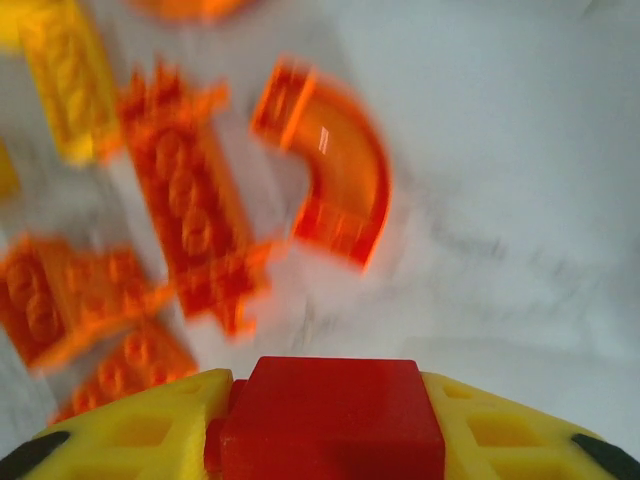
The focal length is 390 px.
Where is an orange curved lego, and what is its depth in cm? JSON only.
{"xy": [307, 115], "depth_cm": 15.4}
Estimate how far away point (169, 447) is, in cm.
6.1
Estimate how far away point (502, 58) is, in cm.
15.8
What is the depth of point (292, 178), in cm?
16.7
